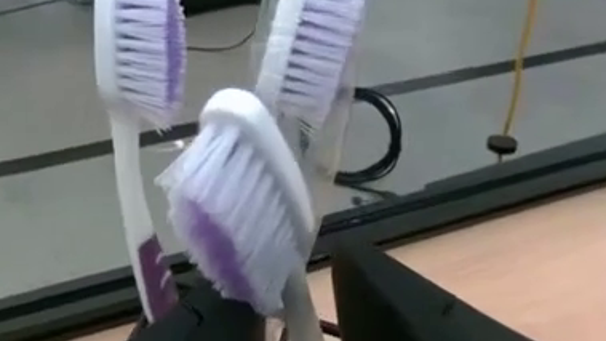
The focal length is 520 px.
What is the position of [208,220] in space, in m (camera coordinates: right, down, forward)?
(-0.014, 0.007, 0.075)

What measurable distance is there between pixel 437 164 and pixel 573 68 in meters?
0.850

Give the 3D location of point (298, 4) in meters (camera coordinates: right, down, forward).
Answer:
(-0.001, -0.030, 0.093)

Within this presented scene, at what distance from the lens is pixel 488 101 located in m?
1.877

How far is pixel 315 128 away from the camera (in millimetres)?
99

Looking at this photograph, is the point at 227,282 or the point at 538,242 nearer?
the point at 227,282

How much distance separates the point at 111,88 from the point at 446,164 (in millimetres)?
1591

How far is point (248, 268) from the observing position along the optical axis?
0.083 meters

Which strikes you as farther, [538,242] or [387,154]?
[387,154]

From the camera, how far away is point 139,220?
0.123 meters

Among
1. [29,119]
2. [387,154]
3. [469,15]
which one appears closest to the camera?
[387,154]

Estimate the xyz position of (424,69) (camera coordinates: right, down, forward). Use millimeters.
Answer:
(449, -380, 2000)

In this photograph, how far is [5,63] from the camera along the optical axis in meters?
1.886

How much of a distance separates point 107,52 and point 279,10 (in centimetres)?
3.4

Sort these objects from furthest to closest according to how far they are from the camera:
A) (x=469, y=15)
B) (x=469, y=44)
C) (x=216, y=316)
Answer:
(x=469, y=15) > (x=469, y=44) > (x=216, y=316)

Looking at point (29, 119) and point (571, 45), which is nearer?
point (29, 119)

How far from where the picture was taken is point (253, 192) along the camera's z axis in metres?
0.078

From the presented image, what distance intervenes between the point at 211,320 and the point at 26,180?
160.9 cm

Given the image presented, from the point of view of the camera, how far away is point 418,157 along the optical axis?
5.370 ft

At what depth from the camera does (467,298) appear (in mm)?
268

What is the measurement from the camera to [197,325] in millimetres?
66

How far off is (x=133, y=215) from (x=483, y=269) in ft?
0.698

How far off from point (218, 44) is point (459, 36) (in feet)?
3.278
